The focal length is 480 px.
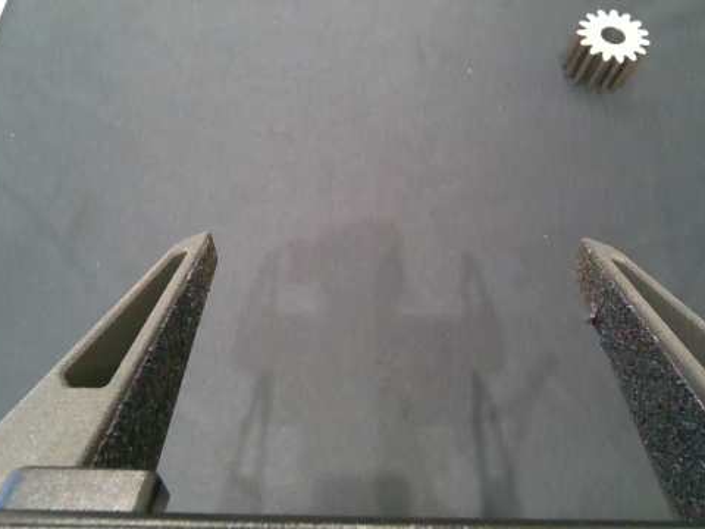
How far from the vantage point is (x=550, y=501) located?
0.210m

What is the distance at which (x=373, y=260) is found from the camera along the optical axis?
10.04 inches

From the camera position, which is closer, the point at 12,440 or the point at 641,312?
the point at 12,440

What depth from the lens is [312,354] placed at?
23.6 centimetres

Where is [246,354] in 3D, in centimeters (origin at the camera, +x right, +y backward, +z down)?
(-5.3, -23.7, 4.5)

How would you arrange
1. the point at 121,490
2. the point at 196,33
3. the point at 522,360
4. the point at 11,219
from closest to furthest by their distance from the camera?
1. the point at 121,490
2. the point at 522,360
3. the point at 11,219
4. the point at 196,33

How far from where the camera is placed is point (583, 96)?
0.972ft

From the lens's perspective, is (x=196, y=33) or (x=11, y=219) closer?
(x=11, y=219)

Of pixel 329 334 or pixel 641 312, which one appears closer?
pixel 641 312

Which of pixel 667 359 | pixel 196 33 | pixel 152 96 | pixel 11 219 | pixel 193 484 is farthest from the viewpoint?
pixel 196 33

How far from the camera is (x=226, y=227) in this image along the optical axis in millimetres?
263

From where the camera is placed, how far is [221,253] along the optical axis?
0.257 metres

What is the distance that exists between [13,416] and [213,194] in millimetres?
212

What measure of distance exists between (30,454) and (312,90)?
10.69 inches

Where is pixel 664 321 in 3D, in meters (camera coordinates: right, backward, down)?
(0.065, -0.098, 0.012)

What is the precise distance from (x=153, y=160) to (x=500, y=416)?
236 mm

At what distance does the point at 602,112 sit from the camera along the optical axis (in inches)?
11.46

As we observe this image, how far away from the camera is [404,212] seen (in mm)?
266

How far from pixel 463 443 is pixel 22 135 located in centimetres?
30.5

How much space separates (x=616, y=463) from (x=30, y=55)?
0.415 metres

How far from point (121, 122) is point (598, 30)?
295mm

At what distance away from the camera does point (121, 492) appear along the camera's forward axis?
0.198 feet

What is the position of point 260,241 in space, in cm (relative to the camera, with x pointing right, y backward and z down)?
(-5.0, -26.0, -1.2)
